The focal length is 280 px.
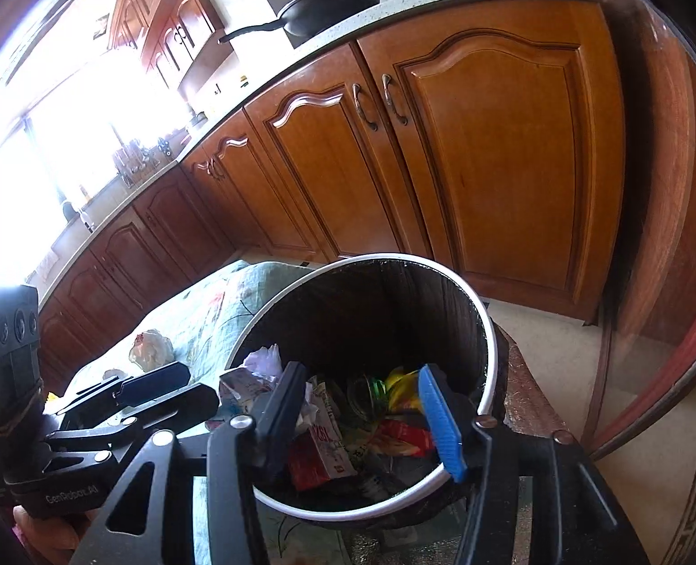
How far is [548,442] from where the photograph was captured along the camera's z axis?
0.059 metres

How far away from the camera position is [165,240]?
4.430 feet

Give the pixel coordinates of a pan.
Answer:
(325, 9)

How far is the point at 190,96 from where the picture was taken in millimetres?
1636

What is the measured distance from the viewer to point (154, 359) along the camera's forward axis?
11.01 inches

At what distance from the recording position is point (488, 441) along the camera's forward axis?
63 millimetres

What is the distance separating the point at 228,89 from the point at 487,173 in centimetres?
179.7

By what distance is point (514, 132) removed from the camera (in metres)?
0.367

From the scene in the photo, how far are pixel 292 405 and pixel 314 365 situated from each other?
18.0 cm

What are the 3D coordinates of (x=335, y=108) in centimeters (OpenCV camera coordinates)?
(-3.1, -39.8, 54.7)

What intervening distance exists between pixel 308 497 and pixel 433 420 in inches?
4.94

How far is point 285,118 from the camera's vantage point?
0.653m

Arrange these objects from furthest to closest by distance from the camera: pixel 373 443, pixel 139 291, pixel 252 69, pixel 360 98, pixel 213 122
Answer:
pixel 139 291
pixel 252 69
pixel 213 122
pixel 360 98
pixel 373 443

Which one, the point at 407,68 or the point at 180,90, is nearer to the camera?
the point at 407,68

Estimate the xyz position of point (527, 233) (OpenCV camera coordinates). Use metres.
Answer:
(0.376, -0.109, 0.493)

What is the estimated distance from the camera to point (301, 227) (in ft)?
3.356

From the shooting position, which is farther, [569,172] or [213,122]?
[213,122]

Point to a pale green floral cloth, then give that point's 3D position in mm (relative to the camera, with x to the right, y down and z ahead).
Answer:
(217, 321), at (-163, 46, 317)

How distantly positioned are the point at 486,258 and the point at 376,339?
18.66 inches
